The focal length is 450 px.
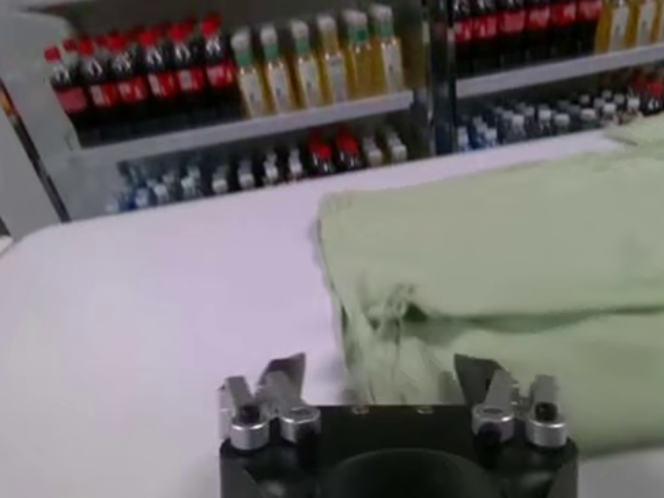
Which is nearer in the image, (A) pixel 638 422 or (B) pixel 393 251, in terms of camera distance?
(A) pixel 638 422

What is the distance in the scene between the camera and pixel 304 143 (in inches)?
53.81

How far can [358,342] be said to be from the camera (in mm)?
274

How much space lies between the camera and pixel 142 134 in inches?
45.11

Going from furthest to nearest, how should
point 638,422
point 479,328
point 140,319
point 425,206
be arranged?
point 425,206, point 140,319, point 479,328, point 638,422

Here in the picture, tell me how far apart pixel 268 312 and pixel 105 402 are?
0.11 metres

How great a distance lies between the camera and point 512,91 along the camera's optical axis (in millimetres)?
1402

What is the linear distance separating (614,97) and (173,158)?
53.51 inches

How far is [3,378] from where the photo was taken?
0.31 m

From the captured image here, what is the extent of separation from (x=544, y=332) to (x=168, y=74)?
3.567ft

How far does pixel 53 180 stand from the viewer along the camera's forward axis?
109.9 centimetres

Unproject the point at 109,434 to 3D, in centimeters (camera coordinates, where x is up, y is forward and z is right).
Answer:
(-10.4, 25.5, -12.4)

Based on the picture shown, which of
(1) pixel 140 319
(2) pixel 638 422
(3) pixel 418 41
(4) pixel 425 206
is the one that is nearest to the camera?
(2) pixel 638 422

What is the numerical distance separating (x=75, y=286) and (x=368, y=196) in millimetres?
280

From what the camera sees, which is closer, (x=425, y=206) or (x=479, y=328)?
(x=479, y=328)

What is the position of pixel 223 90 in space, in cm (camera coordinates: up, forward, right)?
(39.3, 113.0, -26.7)

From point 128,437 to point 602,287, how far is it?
30.4 cm

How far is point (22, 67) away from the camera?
3.396 feet

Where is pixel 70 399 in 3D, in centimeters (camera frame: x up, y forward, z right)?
(-9.3, 28.4, -16.2)

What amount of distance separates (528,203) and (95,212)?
45.85 inches

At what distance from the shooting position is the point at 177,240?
1.474 feet

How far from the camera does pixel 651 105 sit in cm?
124.0

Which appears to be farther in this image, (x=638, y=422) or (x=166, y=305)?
(x=166, y=305)
